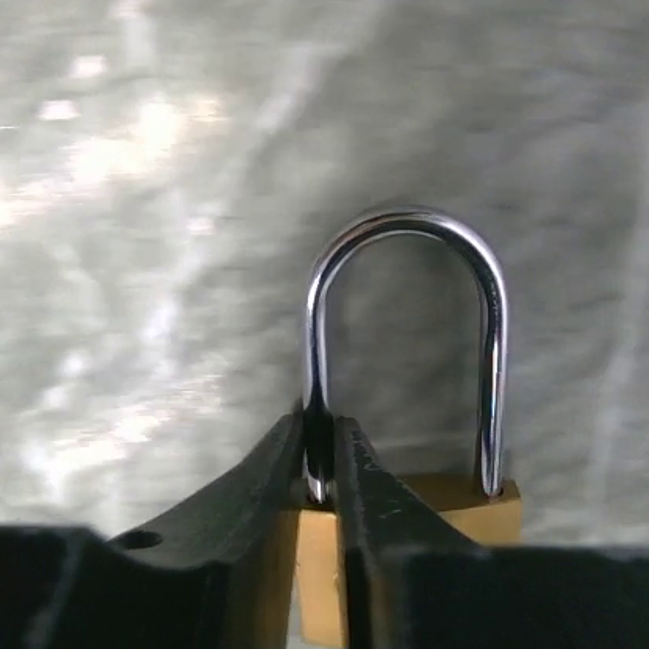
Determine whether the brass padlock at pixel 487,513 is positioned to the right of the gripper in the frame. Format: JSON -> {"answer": true}
